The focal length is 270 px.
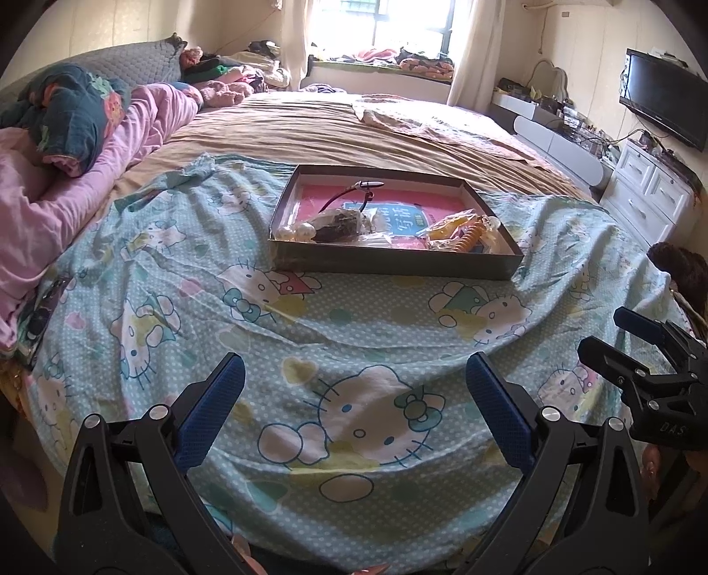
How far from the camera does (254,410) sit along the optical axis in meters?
0.17

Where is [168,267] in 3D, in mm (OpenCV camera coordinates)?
(-227, -18, 278)

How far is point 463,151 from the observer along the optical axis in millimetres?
691

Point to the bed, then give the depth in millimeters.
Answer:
[354,128], 749 millimeters

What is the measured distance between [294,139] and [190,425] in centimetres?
72.7

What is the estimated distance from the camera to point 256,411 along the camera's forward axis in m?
0.17

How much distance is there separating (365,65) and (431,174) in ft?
8.50

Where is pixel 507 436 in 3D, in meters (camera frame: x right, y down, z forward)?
(0.050, 0.050, 0.068)

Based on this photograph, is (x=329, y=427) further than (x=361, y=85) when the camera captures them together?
No

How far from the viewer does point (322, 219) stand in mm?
305

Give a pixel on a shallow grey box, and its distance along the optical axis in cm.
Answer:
(394, 261), 28.4 cm

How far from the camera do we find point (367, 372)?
0.19 m

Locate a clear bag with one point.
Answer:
[339,226]

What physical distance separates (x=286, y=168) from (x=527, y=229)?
0.46m

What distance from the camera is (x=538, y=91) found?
5.830ft

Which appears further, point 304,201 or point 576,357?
point 304,201

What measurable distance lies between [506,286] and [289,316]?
0.26 metres

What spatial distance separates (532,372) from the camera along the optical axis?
0.21 m

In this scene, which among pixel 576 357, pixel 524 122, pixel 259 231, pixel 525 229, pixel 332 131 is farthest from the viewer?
pixel 524 122

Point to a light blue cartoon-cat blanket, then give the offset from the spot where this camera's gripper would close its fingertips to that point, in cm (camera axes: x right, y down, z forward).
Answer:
[354, 345], offset (0.1, 1.9, 9.7)

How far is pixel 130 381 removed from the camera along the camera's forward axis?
0.16 meters
